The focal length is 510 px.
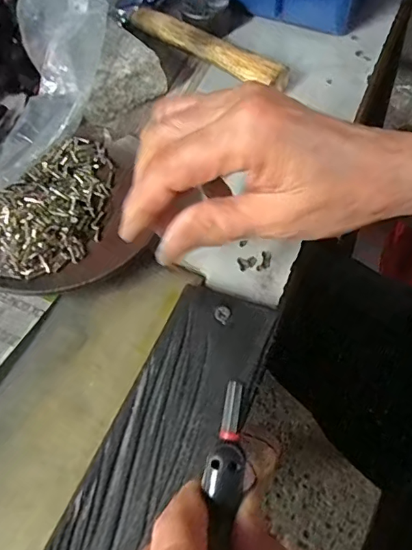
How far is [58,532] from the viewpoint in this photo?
214 millimetres

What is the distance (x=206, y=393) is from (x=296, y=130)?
12.1 centimetres

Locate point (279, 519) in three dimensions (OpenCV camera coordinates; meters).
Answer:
(0.116, 0.367, 0.808)

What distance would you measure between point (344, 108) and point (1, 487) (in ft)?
0.930

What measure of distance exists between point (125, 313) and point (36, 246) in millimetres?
59

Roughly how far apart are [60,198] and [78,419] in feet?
0.397

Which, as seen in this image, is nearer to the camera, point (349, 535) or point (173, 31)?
point (173, 31)

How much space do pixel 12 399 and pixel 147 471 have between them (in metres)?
0.075

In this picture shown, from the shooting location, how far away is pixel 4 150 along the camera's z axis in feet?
0.949

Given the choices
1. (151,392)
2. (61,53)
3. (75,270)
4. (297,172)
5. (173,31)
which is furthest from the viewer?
(173,31)

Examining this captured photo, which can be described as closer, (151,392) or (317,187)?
(317,187)

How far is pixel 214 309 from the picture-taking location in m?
0.250

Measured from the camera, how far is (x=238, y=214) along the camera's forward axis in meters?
0.210

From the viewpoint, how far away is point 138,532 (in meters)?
0.211

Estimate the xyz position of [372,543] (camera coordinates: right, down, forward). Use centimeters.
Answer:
(13.4, 21.1, 41.5)

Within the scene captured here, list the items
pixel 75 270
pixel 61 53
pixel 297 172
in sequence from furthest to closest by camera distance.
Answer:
pixel 61 53 > pixel 75 270 > pixel 297 172

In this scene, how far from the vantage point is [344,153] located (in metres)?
0.201

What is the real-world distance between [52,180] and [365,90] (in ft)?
0.699

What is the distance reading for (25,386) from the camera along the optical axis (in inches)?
10.06

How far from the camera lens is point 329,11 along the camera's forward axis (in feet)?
1.174

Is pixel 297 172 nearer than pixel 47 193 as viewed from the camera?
Yes

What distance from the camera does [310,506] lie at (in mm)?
813

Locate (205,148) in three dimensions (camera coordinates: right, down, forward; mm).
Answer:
(0, -50, 195)
